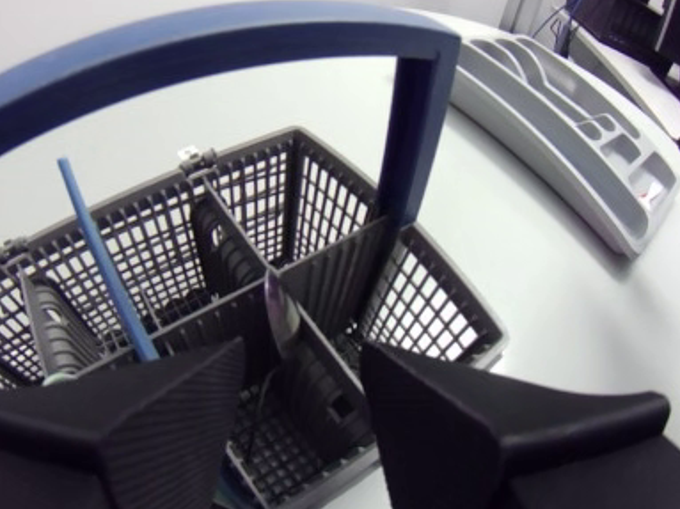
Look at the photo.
Would the point at x=286, y=414 be farther from the viewpoint than the dark utensil at x=281, y=320? Answer: yes
What's the range from the camera to the blue straw at x=109, y=272 in millimeters? Just the number. Answer: 107
I need to know: is the point at x=47, y=146 nearer the camera than the point at x=569, y=34 is? Answer: yes
